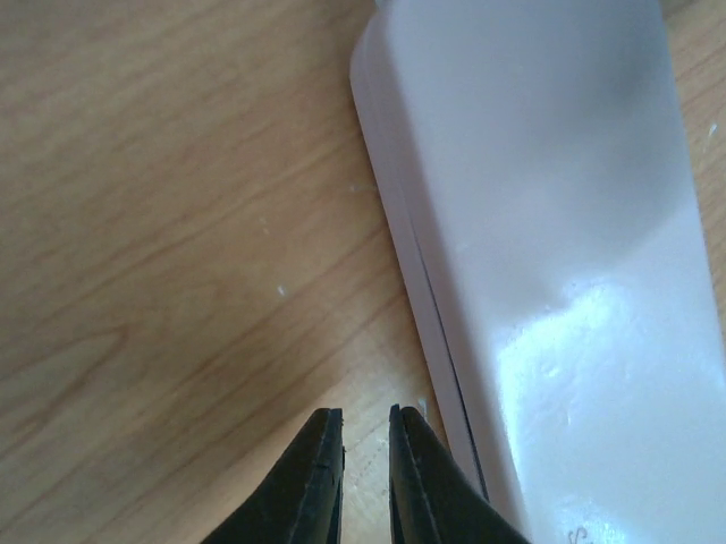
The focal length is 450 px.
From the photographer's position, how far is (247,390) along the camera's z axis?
11.0 cm

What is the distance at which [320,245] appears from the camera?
113 mm

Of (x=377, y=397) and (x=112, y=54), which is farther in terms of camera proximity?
(x=377, y=397)

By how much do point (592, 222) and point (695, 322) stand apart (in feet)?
0.137

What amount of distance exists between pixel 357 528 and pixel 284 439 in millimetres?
34

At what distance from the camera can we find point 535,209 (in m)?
0.097

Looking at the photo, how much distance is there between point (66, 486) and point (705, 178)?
0.204 m

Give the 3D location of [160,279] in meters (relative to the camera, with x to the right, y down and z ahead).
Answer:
(-0.047, 0.001, 0.104)

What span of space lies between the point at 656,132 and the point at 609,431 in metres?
0.073

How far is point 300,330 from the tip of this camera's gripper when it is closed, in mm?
32

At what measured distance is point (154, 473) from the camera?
105mm

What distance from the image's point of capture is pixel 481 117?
0.305ft

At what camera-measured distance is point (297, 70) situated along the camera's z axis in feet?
0.360

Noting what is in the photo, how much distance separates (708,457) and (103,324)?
0.155m

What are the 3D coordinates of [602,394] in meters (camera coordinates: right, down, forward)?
(0.058, 0.029, 0.106)

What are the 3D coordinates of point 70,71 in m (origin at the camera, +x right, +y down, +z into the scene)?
(-0.064, -0.044, 0.097)

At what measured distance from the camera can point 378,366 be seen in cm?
11.9

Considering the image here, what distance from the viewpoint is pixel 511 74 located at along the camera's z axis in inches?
3.72

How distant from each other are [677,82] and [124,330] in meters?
0.178

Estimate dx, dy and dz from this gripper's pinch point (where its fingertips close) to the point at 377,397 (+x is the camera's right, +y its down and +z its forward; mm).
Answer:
(3, -1, 24)

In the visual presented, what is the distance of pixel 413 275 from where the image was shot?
112 mm

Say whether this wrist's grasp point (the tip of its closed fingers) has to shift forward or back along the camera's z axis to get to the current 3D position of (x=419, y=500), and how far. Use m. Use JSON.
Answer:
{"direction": "back", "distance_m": 0.034}

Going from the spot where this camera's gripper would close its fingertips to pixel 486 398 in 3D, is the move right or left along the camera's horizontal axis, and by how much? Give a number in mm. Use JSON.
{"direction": "right", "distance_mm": 27}
